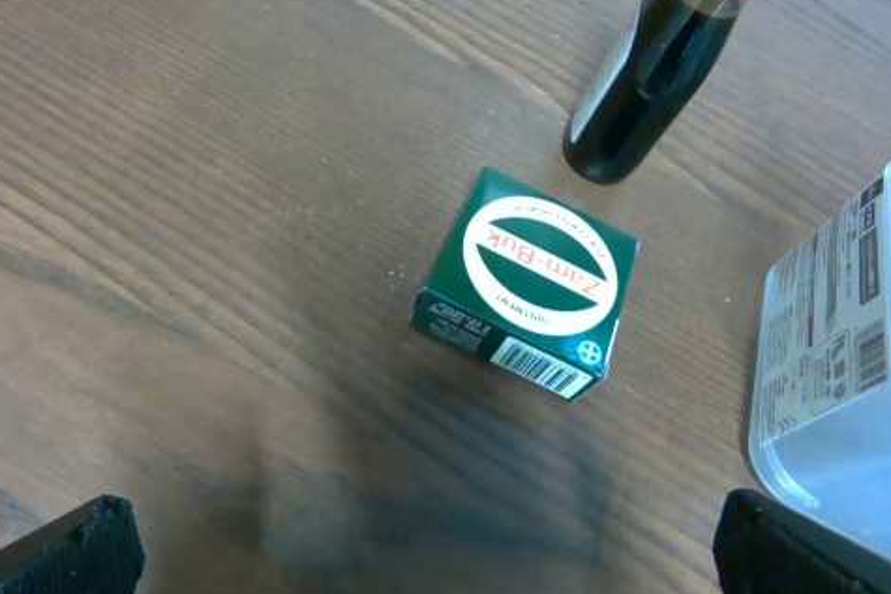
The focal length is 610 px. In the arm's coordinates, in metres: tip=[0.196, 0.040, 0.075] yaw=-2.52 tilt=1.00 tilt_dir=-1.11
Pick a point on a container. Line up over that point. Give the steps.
Container: pixel (878, 448)
Going straight down, the gripper lands at: (334, 585)
Error right in the picture ~ 0.140 m
Error up in the picture ~ 0.032 m
Picture right, in the arm's axes = (cos(yaw), sin(yaw)) = (cos(-2.52), sin(-2.52)) = (-0.813, -0.582)
Picture up, in the arm's axes = (-sin(yaw), cos(yaw)) = (0.582, -0.813)
Move = error right * picture right + error up * picture up = 0.140 * (-0.813, -0.582) + 0.032 * (0.582, -0.813) = (-0.095, -0.107) m
New position = tip + move = (0.196, 0.040) + (-0.095, -0.107) = (0.101, -0.067) m
Distance to move = sqrt((-0.095)**2 + (-0.107)**2) = 0.143 m
Lined up already (within 0.02 m)? 0.143 >= 0.02, so no
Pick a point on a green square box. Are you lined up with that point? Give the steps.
Green square box: pixel (524, 293)
Going straight down, the gripper lands at: (334, 585)
Error right in the picture ~ 0.053 m
Error up in the picture ~ 0.088 m
Picture right, in the arm's axes = (cos(yaw), sin(yaw)) = (cos(-2.52), sin(-2.52)) = (-0.813, -0.582)
Picture up, in the arm's axes = (-sin(yaw), cos(yaw)) = (0.582, -0.813)
Move = error right * picture right + error up * picture up = 0.053 * (-0.813, -0.582) + 0.088 * (0.582, -0.813) = (0.008, -0.102) m
New position = tip + move = (0.196, 0.040) + (0.008, -0.102) = (0.204, -0.062) m
Distance to move = sqrt(0.008**2 + (-0.102)**2) = 0.102 m
Lined up (within 0.02 m)? 0.102 >= 0.02, so no
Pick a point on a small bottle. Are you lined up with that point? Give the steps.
Small bottle: pixel (661, 59)
Going straight down, the gripper lands at: (334, 585)
Error right in the picture ~ 0.096 m
Error up in the picture ~ 0.169 m
Picture right, in the arm's axes = (cos(yaw), sin(yaw)) = (cos(-2.52), sin(-2.52)) = (-0.813, -0.582)
Picture up, in the arm's axes = (-sin(yaw), cos(yaw)) = (0.582, -0.813)
Move = error right * picture right + error up * picture up = 0.096 * (-0.813, -0.582) + 0.169 * (0.582, -0.813) = (0.020, -0.193) m
New position = tip + move = (0.196, 0.040) + (0.020, -0.193) = (0.216, -0.153) m
Distance to move = sqrt(0.020**2 + (-0.193)**2) = 0.194 m
Lined up (within 0.02 m)? 0.194 >= 0.02, so no
